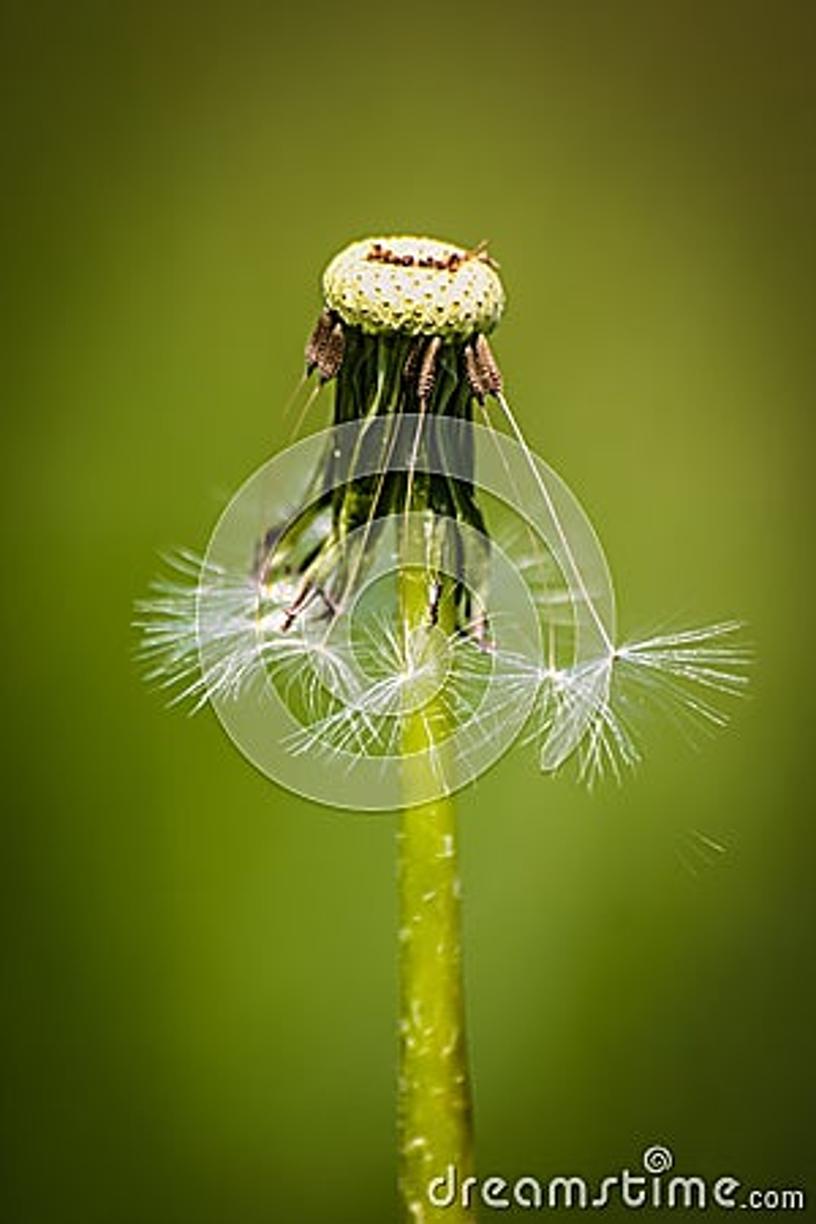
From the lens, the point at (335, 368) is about 6.1 inches away.
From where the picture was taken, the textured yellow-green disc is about 5.9 inches away.
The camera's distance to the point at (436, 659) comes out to 6.2 inches.
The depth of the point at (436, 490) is 6.2 inches.
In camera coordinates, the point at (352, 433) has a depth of 6.1 inches.
